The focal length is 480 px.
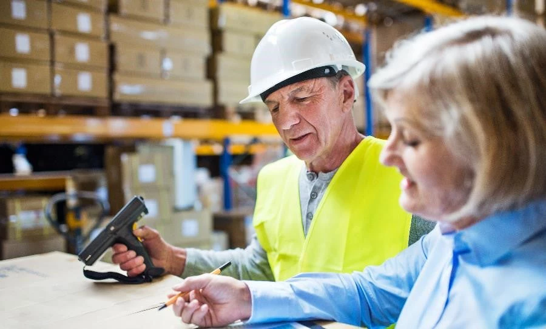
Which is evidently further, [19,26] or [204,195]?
[204,195]

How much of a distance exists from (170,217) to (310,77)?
3208mm

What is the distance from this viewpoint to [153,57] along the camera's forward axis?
14.7 feet

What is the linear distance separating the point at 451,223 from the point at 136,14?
13.1ft

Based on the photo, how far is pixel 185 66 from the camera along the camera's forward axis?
4.74m

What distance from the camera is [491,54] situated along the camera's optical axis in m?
0.84

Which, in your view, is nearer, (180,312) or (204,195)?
(180,312)

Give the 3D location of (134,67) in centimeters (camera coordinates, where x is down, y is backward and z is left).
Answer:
(-88, -436, 126)

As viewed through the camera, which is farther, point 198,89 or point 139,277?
point 198,89

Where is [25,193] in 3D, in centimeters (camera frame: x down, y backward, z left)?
(28, -470, 242)

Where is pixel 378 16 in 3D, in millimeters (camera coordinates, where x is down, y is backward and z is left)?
(-2320, -7516, -1647)

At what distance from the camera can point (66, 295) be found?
4.63ft

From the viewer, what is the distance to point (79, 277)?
1.62 meters

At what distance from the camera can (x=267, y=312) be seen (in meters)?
1.16

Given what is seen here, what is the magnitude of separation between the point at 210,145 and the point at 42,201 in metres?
5.19

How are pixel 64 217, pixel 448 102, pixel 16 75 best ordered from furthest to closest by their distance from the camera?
1. pixel 64 217
2. pixel 16 75
3. pixel 448 102

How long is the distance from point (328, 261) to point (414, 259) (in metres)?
0.41

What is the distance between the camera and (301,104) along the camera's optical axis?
182 centimetres

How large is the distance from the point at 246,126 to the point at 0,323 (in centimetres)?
423

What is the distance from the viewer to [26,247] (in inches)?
154

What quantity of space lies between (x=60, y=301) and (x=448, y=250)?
1.05m

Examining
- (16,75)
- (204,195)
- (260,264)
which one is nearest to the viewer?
(260,264)

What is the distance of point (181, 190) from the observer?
4906mm
